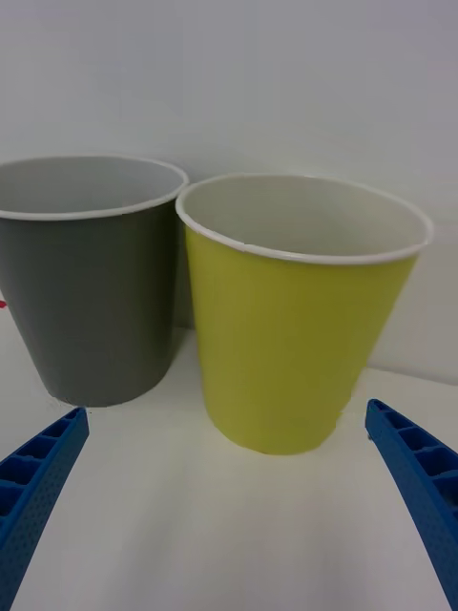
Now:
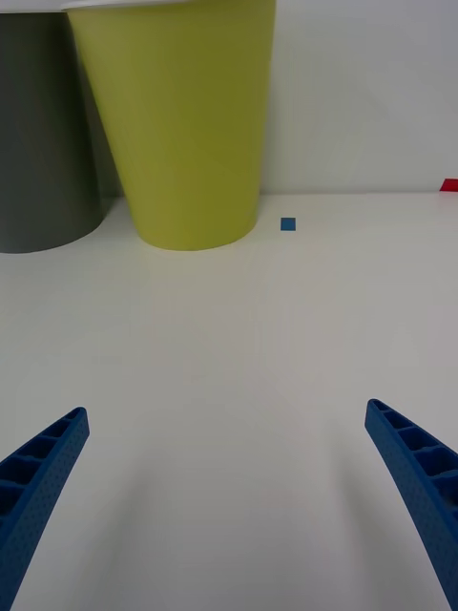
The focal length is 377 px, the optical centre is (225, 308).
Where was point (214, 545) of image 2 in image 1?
out of view
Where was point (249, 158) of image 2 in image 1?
[354, 379]
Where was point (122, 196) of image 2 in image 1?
[194, 328]
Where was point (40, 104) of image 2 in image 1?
[132, 284]
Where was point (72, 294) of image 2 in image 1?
[123, 502]
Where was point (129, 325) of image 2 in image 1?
[180, 587]
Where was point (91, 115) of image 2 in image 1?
[180, 259]
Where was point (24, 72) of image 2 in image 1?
[123, 259]
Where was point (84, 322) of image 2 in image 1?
[130, 565]
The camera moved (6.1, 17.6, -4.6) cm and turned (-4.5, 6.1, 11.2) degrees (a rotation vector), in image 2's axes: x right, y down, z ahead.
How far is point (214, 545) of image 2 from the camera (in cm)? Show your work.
Same point in image 1: out of view, so can't triangulate
Estimated depth ≈ 18.9 cm
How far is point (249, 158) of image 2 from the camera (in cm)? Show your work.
Same point in image 1: (354, 379)
Lens distortion: small
With the camera's turn undone = (354, 379) rotated by (4.5, -6.1, -11.2) degrees = (318, 326)
Parallax in y = 326 - 158 = 168 px
Pixels from centre = 326 - 308 = 18 px
Depth = (focal length × move down - pixels from centre × move ahead) / parallax = (377 × 17.6 - 18 × (-4.6)) / 168 = (6635.2 - (-82.8)) / 168 = 6718 / 168 = 40.0 cm
